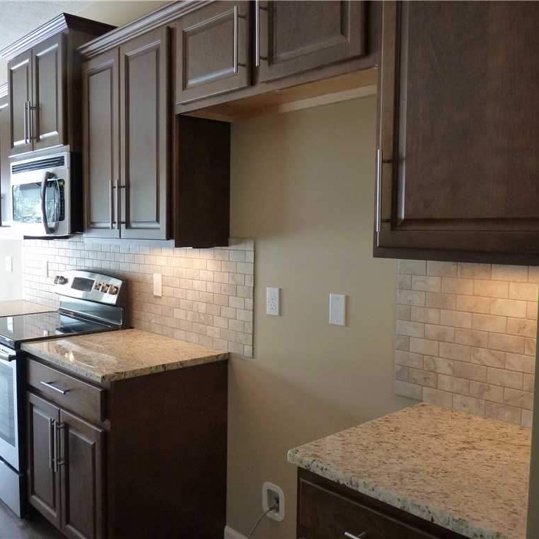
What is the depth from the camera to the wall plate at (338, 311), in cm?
206.3
